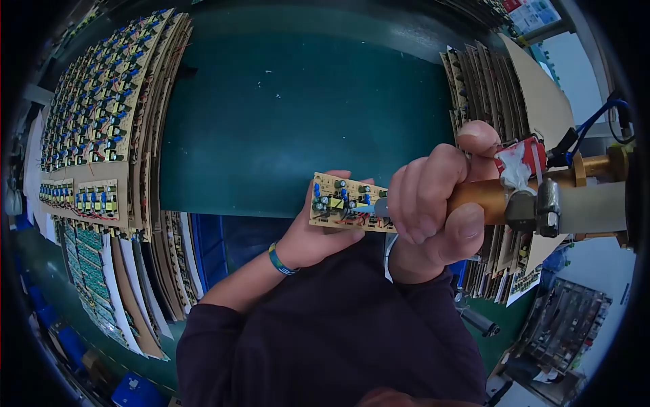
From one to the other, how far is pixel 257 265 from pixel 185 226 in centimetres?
56.8

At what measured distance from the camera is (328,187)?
0.815 feet

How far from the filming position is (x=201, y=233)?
0.73 m

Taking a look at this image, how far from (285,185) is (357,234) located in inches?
5.18

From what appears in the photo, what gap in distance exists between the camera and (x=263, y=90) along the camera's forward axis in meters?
0.30

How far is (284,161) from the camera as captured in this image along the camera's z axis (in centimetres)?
30.6

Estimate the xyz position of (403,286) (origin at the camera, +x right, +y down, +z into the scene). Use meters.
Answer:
(0.122, 0.132, 0.287)

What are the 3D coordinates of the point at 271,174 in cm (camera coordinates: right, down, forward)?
(-7.9, -3.9, 30.4)

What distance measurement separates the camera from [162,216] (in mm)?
542

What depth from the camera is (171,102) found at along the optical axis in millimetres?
267

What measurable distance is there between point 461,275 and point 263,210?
117.4cm

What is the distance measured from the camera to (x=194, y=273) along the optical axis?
67.7 cm

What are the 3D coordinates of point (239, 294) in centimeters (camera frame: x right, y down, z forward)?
(-13.1, 14.3, 27.9)

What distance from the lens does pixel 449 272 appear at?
0.31m

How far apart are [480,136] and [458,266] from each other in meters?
1.19

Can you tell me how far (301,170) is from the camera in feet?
1.02
